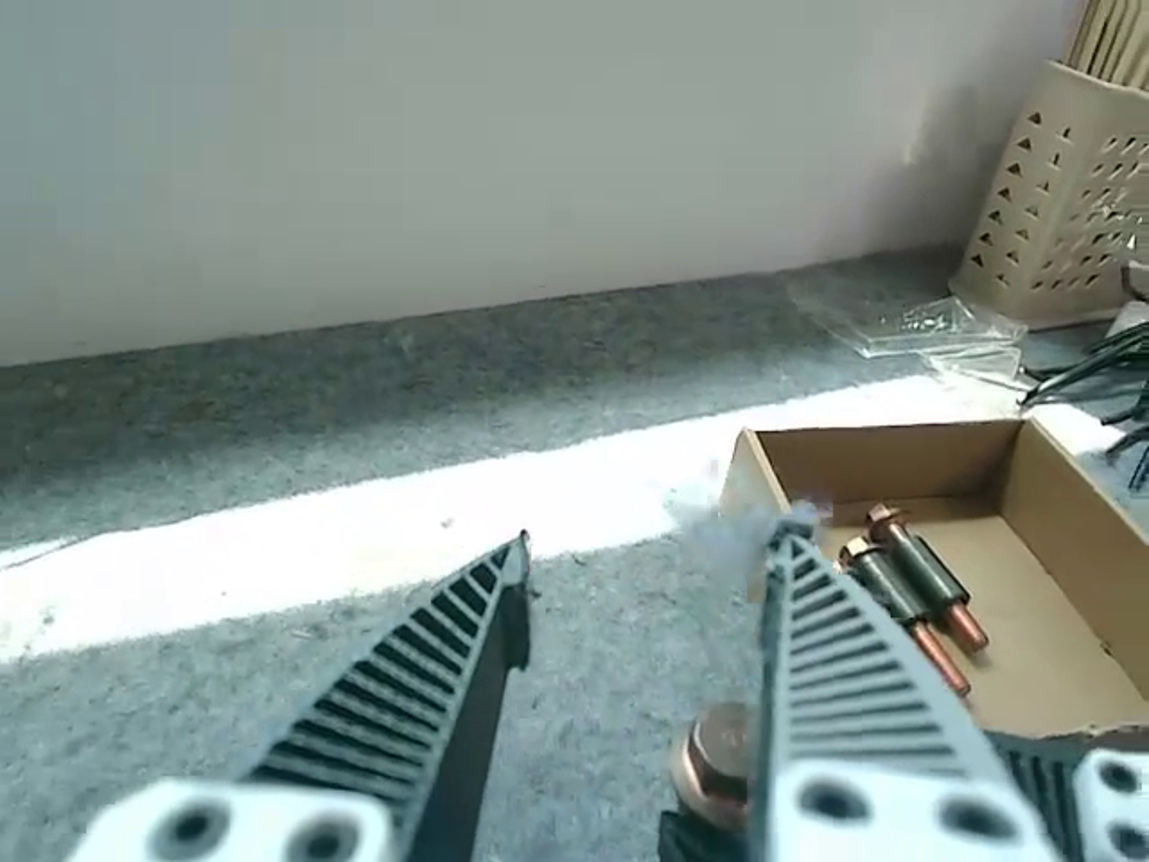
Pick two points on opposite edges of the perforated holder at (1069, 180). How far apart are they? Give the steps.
Real size ≈ 15.4 cm
Edges: (1027, 325), (1124, 85)
Size in the image = √((1124 − 1027)² + (325 − 85)²) = 259 px
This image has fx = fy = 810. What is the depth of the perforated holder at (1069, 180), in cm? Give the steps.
Distance = focal length × real size / size in the image = 810 × 15.4 / 259 = 48.2 cm
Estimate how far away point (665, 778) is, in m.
0.284
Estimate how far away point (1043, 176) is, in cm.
50.9
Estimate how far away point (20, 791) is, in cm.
26.0
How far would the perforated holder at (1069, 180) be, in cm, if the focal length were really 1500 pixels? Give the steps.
Distance = focal length × real size / size in the image = 1500 × 15.4 / 259 = 89.2 cm
